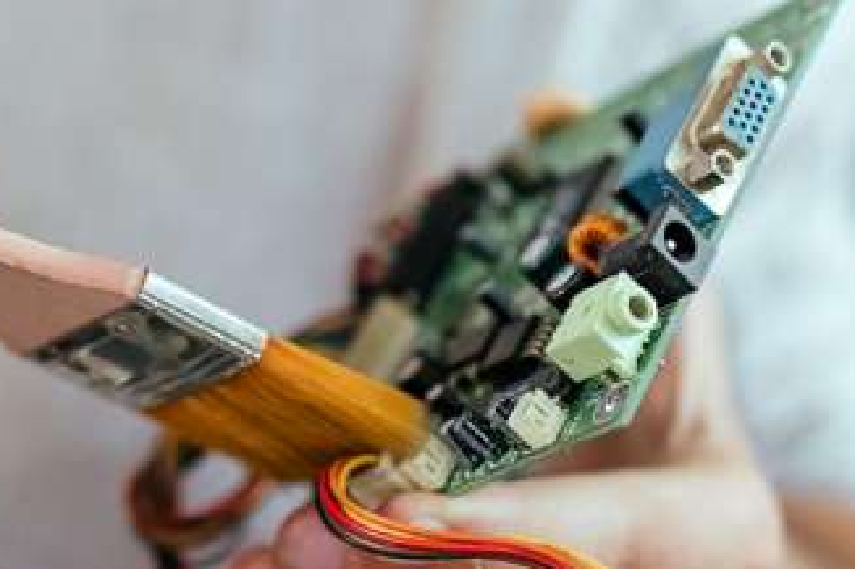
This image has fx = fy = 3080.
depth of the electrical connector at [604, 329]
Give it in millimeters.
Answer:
I'd say 568 millimeters.
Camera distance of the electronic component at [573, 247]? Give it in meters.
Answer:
Depth: 0.610 meters.
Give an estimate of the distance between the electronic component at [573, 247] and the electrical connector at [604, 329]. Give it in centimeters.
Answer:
My estimate is 4.5 centimeters.
